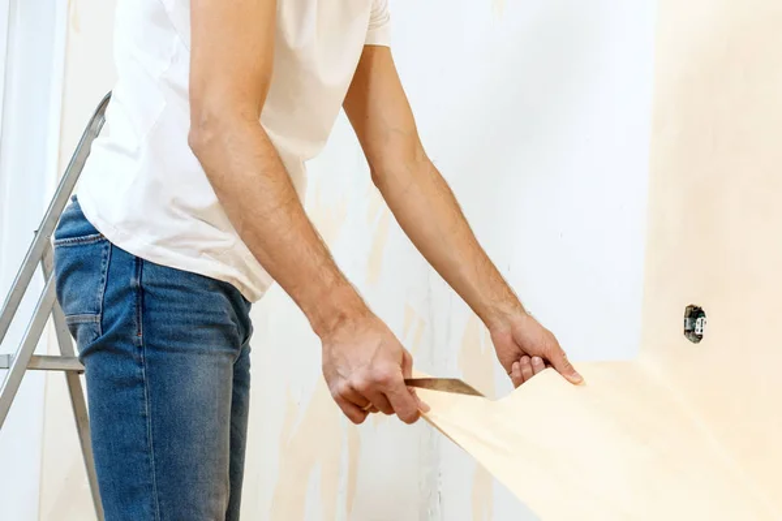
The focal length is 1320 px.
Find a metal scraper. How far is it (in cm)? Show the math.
Position in the image: (443, 384)
Endpoints: (404, 380), (482, 395)
Size in pixels = √((482 − 404)² + (395 − 380)²) = 79 px
Real size ≈ 8.8 cm
Depth = focal length × real size ÷ size in pixels = 1320 × 8.8 ÷ 79 = 147.0 cm
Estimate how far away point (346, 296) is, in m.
1.414
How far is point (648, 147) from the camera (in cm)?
178.8
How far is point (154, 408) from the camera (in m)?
1.475
